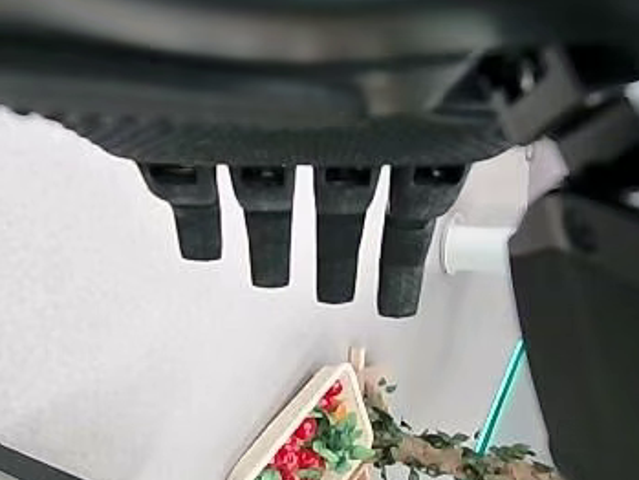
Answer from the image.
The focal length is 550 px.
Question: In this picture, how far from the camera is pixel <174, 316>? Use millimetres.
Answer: It's about 993 mm away.

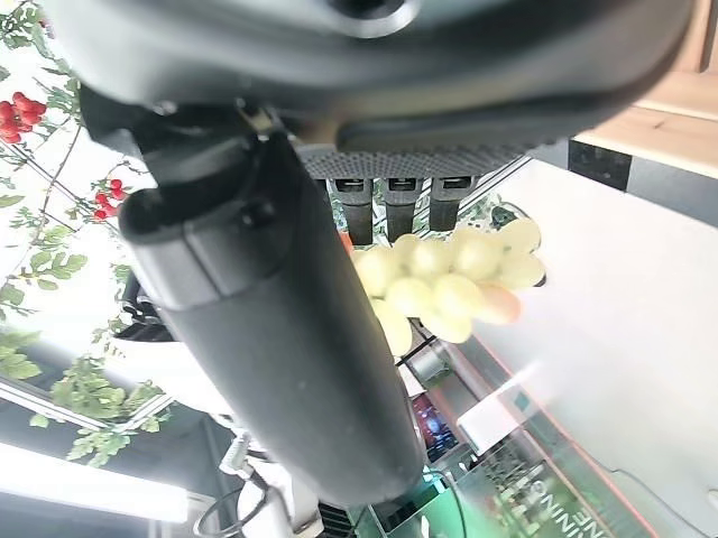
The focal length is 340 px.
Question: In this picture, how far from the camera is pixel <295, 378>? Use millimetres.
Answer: It's about 66 mm away.

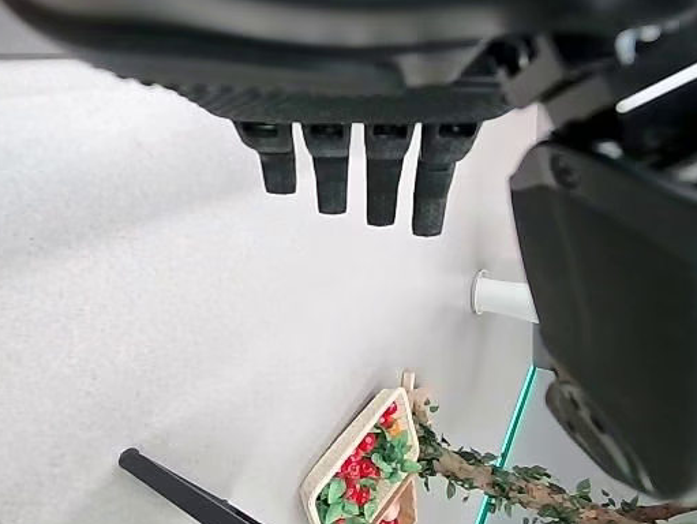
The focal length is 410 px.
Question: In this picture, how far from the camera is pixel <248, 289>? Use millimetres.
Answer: It's about 935 mm away.

